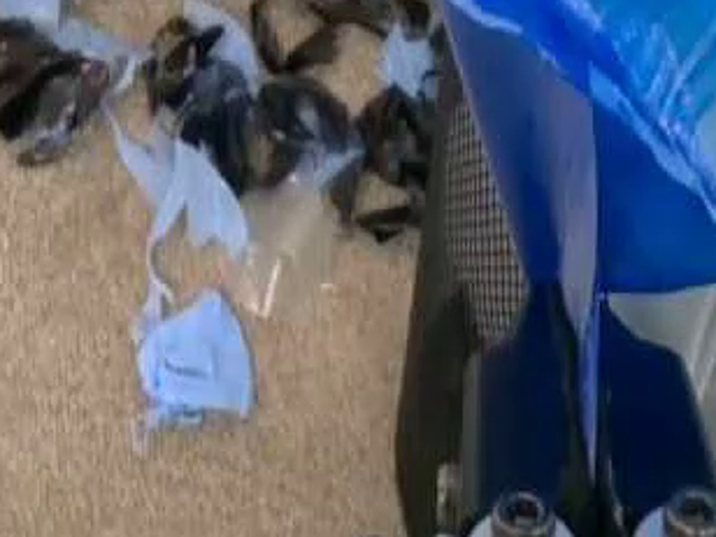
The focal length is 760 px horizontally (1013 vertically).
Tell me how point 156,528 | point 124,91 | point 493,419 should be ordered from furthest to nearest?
point 124,91, point 156,528, point 493,419

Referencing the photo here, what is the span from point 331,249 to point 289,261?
0.03 meters

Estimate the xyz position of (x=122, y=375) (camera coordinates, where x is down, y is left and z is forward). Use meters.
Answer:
(0.042, 0.117, 0.415)

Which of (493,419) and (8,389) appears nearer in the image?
(493,419)

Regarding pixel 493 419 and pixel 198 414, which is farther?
pixel 198 414

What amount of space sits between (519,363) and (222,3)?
0.46 metres

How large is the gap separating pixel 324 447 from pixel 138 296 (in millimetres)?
118

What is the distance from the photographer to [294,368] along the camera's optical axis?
1.402 feet

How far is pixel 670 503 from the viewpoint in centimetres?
8.3

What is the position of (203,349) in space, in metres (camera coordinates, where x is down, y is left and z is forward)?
(0.033, 0.078, 0.419)

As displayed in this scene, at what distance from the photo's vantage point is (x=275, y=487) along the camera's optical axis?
0.40 m

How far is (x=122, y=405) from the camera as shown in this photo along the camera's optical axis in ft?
1.34

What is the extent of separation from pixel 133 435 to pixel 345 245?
5.60 inches

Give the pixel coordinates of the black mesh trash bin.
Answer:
(466,226)

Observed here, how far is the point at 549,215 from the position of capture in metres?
0.11

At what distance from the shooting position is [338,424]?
416mm

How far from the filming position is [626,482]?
9.2 centimetres

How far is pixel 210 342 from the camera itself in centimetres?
42.3
